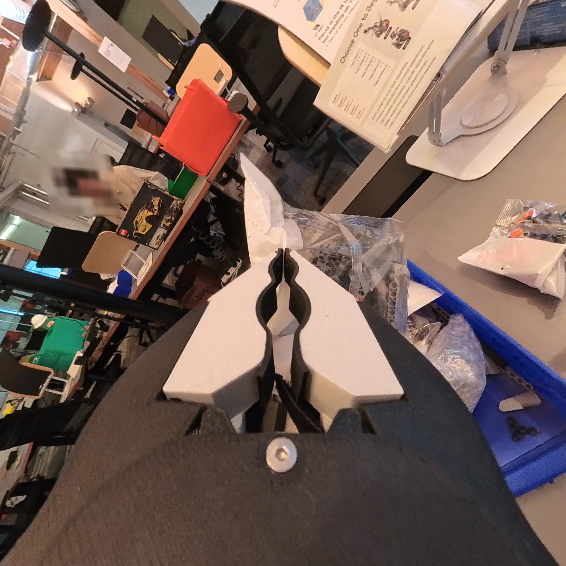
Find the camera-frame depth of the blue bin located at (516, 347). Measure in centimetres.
approx. 23.1 centimeters
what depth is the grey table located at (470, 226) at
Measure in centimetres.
approx. 38.5 centimeters
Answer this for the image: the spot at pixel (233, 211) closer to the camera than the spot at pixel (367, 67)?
no
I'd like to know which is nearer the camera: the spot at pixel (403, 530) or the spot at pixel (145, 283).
the spot at pixel (403, 530)
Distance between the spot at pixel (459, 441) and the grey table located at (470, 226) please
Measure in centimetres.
approx. 43.0 centimeters
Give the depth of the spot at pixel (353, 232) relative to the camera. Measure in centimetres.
approx. 18.4 centimeters
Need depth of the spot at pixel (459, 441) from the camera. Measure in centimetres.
approx. 5.5 centimeters
